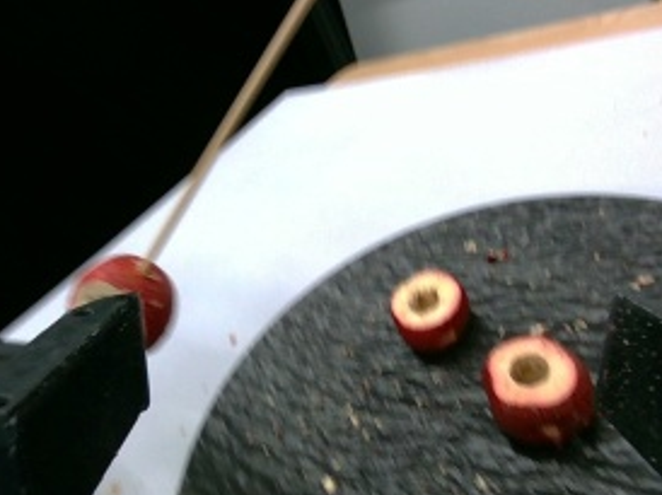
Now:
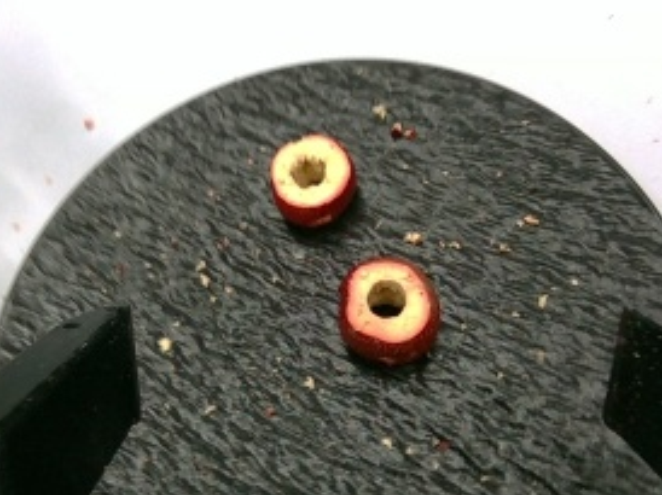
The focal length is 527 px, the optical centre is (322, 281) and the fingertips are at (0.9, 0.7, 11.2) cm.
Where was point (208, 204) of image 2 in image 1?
[343, 358]
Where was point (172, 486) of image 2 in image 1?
out of view
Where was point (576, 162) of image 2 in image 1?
out of view
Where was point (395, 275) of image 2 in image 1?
[530, 347]
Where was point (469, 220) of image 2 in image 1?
[586, 304]
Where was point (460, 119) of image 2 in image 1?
[544, 230]
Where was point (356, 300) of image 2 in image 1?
[500, 378]
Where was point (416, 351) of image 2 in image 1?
[578, 413]
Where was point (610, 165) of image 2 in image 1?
out of view
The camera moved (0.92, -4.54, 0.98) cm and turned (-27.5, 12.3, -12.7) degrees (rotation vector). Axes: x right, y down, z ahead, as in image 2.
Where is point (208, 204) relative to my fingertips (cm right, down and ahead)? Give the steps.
Same point in image 1: (343, 358)
Lens distortion: small
Without the rotation = (343, 358) rotated by (27.5, -12.3, 12.7) degrees = (237, 87)
Parallax in y = 87 − 204 = -117 px
Pixels from centre = 87 − 281 = -194 px
Depth = (focal length × move down − pixels from centre × move ahead) ÷ parallax = (527 × (-4.54) − (-194) × 0.98) ÷ (-117) = (-2392.58 − (-190.12)) ÷ (-117) = -2202.46 ÷ (-117) = 18.8 cm
Right of the camera = (x − centre x) × depth ÷ focal length = (208 − 322) × 18.8 ÷ 527 = -4.1 cm
Down from the camera = (y − centre y) × depth ÷ focal length = (204 − 281) × 18.8 ÷ 527 = -2.7 cm
Offset = (right, down, depth) − fingertips = (-4.1, -2.7, 18.8) − (0.9, 0.7, 11.2) = (-5.0, -3.4, 7.6) cm
Is that point where the fingertips would close? no
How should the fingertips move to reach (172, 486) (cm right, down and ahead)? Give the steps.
Same point in image 1: out of view, so can't triangulate
Depth by eye ≈ 15.1 cm
Right of the camera = (x − centre x) × depth ÷ focal length = (172 − 322) × 15.1 ÷ 527 = -4.3 cm
Down from the camera = (y − centre y) × depth ÷ focal length = (486 − 281) × 15.1 ÷ 527 = 5.9 cm
Offset = (right, down, depth) − fingertips = (-4.3, 5.9, 15.1) − (0.9, 0.7, 11.2) = (-5.2, 5.2, 3.9) cm
Is that point where the fingertips would close? no
